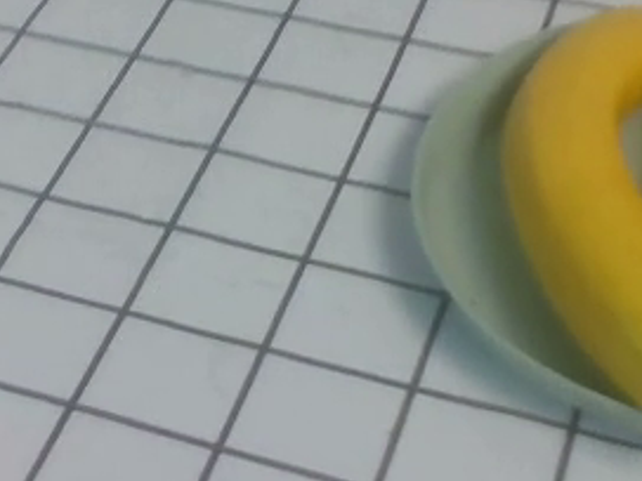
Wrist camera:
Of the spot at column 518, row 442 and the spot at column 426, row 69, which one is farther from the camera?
the spot at column 426, row 69
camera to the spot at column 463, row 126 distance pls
50.4 centimetres
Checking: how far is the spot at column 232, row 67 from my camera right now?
54.2 centimetres
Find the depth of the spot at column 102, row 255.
48.2 centimetres
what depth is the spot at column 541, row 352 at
44.8 centimetres
